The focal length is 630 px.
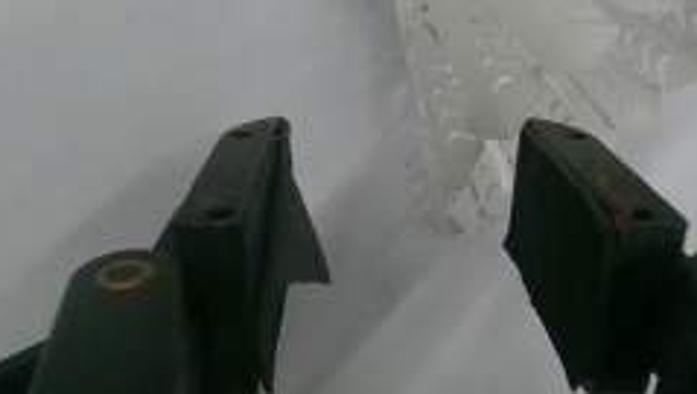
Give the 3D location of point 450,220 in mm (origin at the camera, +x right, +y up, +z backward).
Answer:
(21, -5, -132)

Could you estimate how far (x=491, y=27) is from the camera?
3.47 inches

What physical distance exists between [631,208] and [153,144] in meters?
0.089

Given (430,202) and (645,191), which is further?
(430,202)

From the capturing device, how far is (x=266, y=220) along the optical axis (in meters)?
0.088

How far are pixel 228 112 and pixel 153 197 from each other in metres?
0.023

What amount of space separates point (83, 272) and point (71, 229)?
0.051m

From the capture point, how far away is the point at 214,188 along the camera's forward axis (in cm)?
8.4

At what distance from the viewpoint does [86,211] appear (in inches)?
4.82

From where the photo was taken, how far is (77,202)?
0.122 metres

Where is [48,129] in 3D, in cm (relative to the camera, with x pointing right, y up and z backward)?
(-5.8, 1.3, -12.4)

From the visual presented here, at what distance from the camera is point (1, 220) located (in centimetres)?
12.0

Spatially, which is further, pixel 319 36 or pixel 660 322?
pixel 319 36

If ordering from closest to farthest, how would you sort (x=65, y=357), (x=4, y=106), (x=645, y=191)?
(x=65, y=357), (x=645, y=191), (x=4, y=106)

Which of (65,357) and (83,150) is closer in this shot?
(65,357)

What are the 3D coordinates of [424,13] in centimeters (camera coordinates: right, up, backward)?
(1.2, 2.8, -9.8)

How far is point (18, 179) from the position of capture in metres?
0.122

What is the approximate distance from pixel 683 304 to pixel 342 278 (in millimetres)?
68

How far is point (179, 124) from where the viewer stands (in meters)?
0.128

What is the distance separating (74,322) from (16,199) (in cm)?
6.5

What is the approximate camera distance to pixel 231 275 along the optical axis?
3.02 inches

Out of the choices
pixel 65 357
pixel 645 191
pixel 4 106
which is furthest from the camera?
pixel 4 106

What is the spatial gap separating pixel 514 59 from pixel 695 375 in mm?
45
